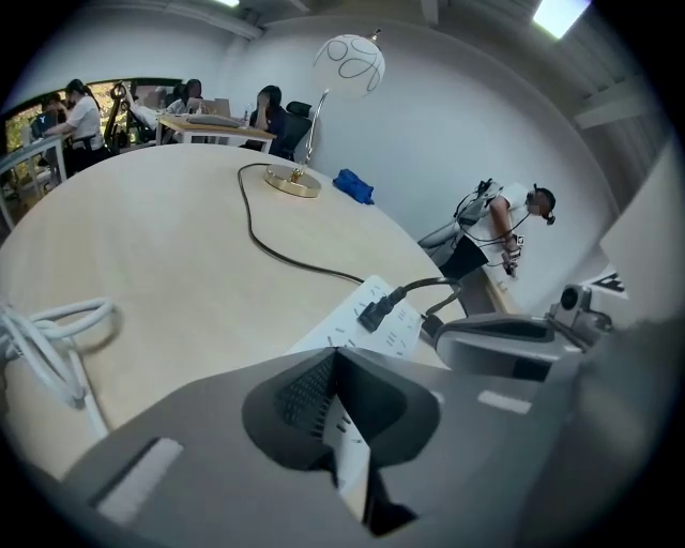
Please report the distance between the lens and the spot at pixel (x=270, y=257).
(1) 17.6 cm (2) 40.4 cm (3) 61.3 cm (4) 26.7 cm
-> 1
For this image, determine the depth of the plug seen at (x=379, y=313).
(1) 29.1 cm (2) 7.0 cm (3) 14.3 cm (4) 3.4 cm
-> 3
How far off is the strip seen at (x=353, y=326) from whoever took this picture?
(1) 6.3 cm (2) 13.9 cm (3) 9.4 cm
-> 2
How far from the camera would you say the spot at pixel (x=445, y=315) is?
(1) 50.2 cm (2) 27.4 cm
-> 2
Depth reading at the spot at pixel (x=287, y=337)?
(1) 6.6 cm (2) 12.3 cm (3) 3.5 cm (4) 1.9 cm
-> 2
